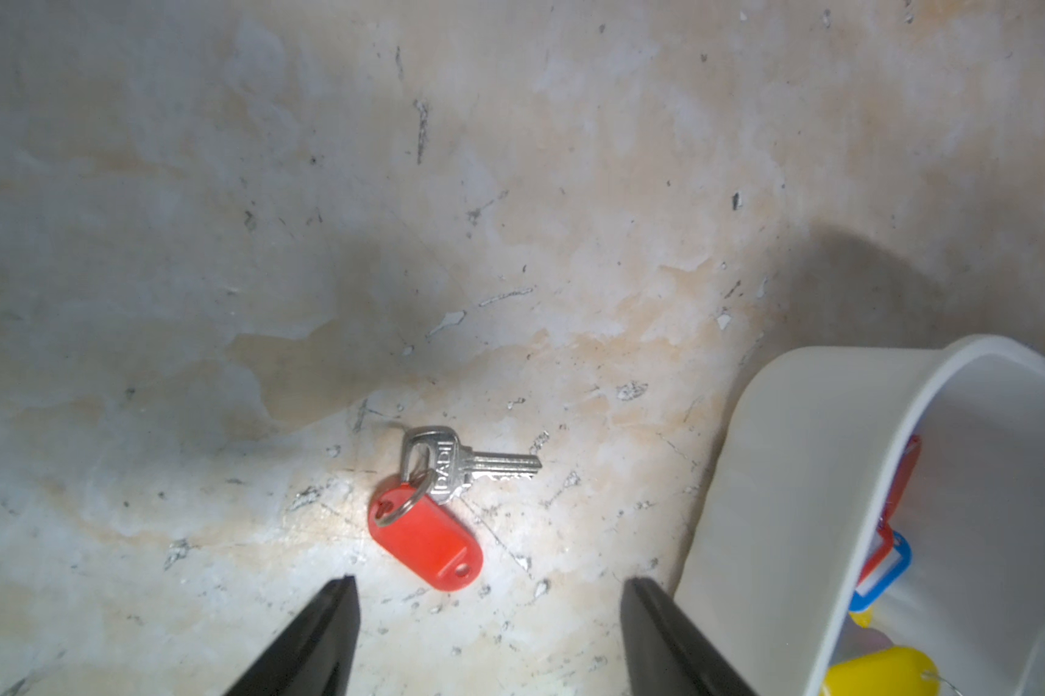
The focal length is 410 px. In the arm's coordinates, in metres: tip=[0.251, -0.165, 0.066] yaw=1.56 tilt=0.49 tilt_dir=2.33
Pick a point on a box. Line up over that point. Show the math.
Box: at (786, 506)
Where the gripper would land: (450, 496)
Error right in the picture ≈ 0.113 m
Error up in the picture ≈ -0.005 m
Picture right, in the arm's axes = (cos(yaw), sin(yaw)) = (cos(1.56), sin(1.56)) = (0.011, 1.000)
Picture up, in the arm's axes = (-sin(yaw), cos(yaw)) = (-1.000, 0.011)
Move = error right × picture right + error up × picture up = 0.113 × (0.011, 1.000) + (-0.005) × (-1.000, 0.011) = (0.006, 0.113) m
Goal = tip + move = (0.251, -0.165) + (0.006, 0.113) = (0.257, -0.052) m
Distance to move = √(0.006² + 0.113²) = 0.113 m
Lined up to begin with (within 0.02 m)? 0.113 ≥ 0.02, so no
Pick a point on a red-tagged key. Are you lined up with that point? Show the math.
Red-tagged key: at (426, 537)
Where the gripper would land: (450, 496)
Error right in the picture ≈ -0.010 m
Error up in the picture ≈ -0.012 m
Picture right, in the arm's axes = (cos(yaw), sin(yaw)) = (cos(1.56), sin(1.56)) = (0.011, 1.000)
Picture up, in the arm's axes = (-sin(yaw), cos(yaw)) = (-1.000, 0.011)
Move = error right × picture right + error up × picture up = -0.010 × (0.011, 1.000) + (-0.012) × (-1.000, 0.011) = (0.012, -0.010) m
Goal = tip + move = (0.251, -0.165) + (0.012, -0.010) = (0.263, -0.175) m
Distance to move = √(0.012² + (-0.010)²) = 0.016 m
Lined up (within 0.02 m)? 0.016 < 0.02, so yes
